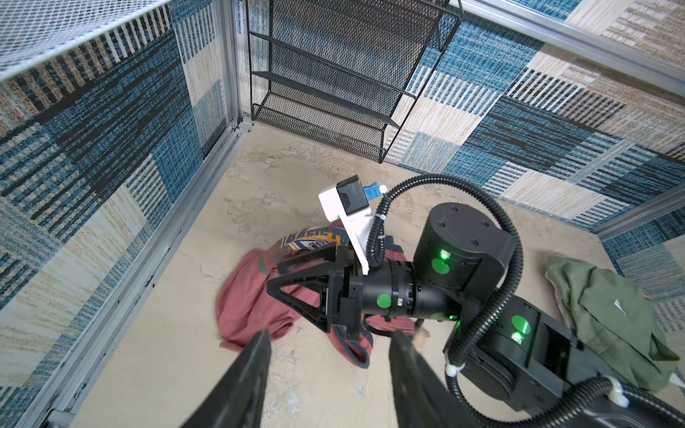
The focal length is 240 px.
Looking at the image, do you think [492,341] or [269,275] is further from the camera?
[269,275]

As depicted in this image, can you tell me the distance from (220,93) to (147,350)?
1.778 feet

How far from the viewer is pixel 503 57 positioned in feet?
1.653

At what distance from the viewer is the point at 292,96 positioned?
24.54 inches

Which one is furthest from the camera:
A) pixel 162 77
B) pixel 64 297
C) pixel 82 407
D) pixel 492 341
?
pixel 162 77

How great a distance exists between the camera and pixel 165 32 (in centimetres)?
39.0

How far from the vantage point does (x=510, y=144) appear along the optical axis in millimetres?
640

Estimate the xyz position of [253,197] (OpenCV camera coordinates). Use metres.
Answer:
(-0.171, -0.020, 0.543)

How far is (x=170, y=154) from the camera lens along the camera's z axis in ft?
1.607

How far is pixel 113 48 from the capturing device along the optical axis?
1.026 feet

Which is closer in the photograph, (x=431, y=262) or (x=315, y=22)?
(x=431, y=262)

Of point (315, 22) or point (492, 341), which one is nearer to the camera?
point (492, 341)

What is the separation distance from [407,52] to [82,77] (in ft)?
1.800

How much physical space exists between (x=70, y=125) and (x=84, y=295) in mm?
247

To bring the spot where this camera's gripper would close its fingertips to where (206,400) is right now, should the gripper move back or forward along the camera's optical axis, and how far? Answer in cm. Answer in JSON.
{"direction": "back", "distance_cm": 3.2}

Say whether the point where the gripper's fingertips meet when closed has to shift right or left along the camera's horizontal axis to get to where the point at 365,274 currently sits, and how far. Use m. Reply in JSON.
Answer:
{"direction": "right", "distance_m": 0.037}

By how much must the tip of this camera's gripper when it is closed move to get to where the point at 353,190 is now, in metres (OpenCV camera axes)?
(0.024, -0.066, 0.142)

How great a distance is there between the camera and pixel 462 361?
0.207 meters

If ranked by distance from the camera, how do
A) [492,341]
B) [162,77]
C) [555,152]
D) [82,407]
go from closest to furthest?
[492,341], [82,407], [162,77], [555,152]

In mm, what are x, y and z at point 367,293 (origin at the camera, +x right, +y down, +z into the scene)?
(38, 81, 243)

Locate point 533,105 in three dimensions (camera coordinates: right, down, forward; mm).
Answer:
(479, -222, 562)

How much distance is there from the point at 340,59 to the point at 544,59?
42.3cm

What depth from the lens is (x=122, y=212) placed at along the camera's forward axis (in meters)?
0.404

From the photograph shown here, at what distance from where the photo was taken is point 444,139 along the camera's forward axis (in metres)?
0.665

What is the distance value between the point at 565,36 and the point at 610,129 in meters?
0.298

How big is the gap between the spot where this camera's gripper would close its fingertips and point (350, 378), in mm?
372

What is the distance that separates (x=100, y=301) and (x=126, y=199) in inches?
6.70
